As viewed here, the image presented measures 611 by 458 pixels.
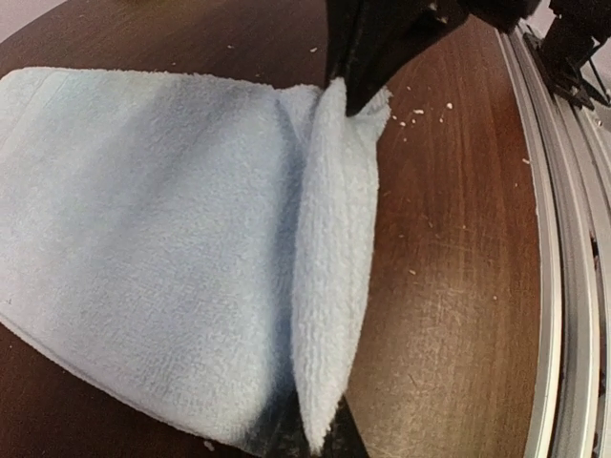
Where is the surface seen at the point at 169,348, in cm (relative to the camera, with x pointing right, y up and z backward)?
(-5.0, -3.8, -10.0)

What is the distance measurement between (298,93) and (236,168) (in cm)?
5.3

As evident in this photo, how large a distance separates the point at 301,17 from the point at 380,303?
0.29 m

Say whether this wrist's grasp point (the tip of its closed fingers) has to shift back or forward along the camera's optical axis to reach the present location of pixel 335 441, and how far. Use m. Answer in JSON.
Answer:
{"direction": "back", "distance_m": 0.028}

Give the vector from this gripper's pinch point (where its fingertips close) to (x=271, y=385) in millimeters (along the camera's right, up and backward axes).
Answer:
(-14, 6, -2)

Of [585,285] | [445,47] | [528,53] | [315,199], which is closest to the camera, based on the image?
[315,199]

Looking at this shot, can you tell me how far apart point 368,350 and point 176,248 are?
8.5 centimetres

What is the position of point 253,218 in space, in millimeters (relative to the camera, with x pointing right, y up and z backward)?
(-24, 8, -126)

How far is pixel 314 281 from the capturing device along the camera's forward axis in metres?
0.10

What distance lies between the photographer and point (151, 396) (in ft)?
0.30

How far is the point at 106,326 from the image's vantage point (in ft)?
0.33

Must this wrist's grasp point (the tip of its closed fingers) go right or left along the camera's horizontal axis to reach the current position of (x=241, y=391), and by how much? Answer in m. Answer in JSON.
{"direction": "left", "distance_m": 0.024}

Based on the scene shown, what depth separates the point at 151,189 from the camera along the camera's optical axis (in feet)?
0.44

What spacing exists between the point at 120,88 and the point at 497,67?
344 millimetres

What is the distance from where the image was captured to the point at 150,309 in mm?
106

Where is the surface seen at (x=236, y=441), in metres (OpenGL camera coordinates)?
(-0.024, -0.064, -0.086)

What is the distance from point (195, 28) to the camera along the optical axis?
9.69 inches

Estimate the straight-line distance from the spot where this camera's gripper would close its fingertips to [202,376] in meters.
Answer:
0.04

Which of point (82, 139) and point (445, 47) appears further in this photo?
point (445, 47)

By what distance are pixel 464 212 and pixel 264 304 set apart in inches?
4.49

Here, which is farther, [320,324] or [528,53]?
[528,53]

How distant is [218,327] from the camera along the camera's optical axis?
0.342 feet

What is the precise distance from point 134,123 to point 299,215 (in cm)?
11.4

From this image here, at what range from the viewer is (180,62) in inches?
8.28

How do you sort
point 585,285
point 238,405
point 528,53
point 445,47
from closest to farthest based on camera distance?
point 238,405 < point 585,285 < point 445,47 < point 528,53

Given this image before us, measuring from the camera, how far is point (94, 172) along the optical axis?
0.448ft

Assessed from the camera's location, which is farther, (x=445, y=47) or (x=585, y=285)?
(x=445, y=47)
